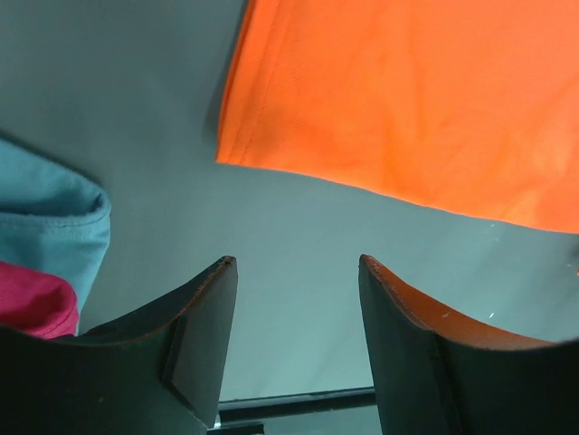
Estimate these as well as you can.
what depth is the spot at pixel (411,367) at Around 3.1 inches.
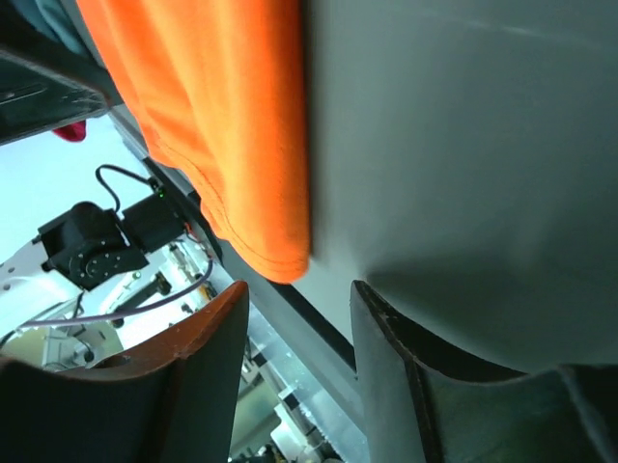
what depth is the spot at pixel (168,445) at Around 2.5 inches.
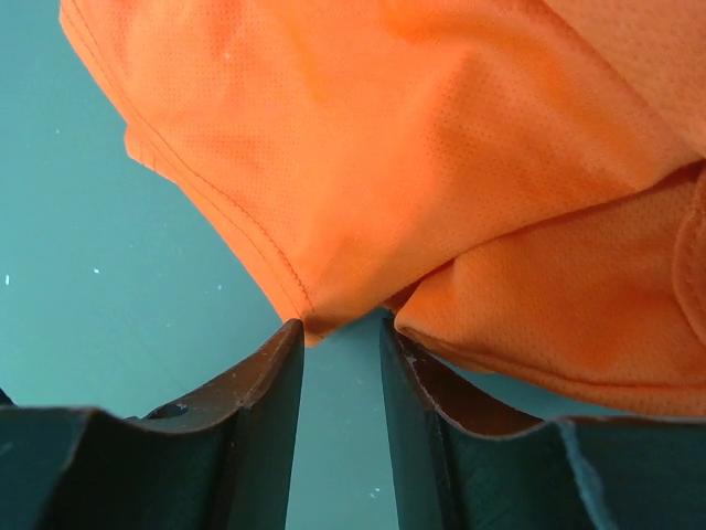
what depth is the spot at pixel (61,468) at Around 1.2 inches.
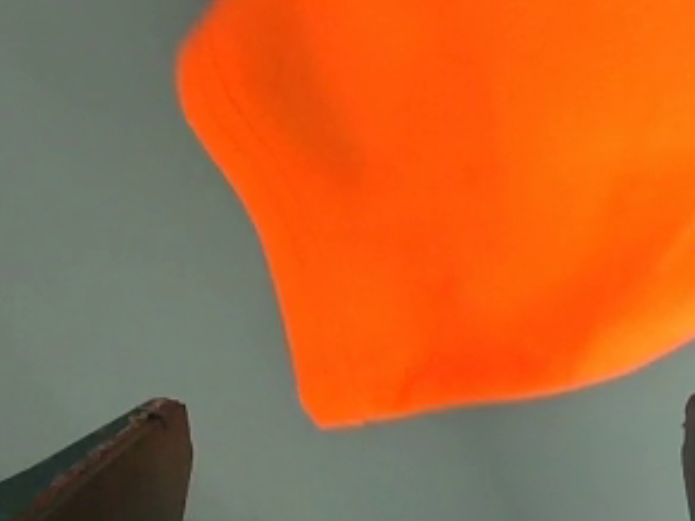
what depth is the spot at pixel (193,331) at Around 11.1 inches.
